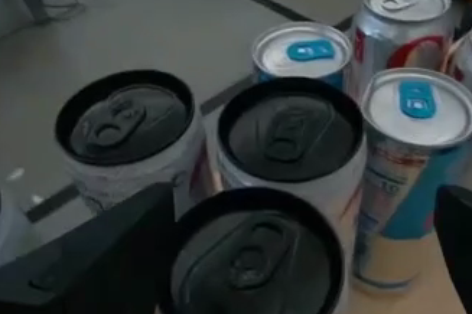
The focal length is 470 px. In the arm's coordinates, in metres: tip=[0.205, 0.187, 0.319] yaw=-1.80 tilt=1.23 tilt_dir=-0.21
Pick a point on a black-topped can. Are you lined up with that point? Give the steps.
Black-topped can: pixel (251, 294)
Where the gripper would land, going straight down: (317, 280)
Gap right in the picture ≈ -0.019 m
Gap up in the picture ≈ -0.004 m
Picture right, in the arm's axes = (cos(yaw), sin(yaw)) = (cos(-1.80), sin(-1.80)) = (-0.227, -0.974)
Picture up, in the arm's axes = (-sin(yaw), cos(yaw)) = (0.974, -0.227)
Move = gap right × picture right + gap up × picture up = -0.019 × (-0.227, -0.974) + (-0.004) × (0.974, -0.227) = (0.000, 0.019) m
Target = tip + move = (0.205, 0.187) + (0.000, 0.019) = (0.205, 0.206) m
Distance to move = √(0.000² + 0.019²) = 0.019 m
Lined up (within 0.02 m)? 0.019 < 0.02, so yes
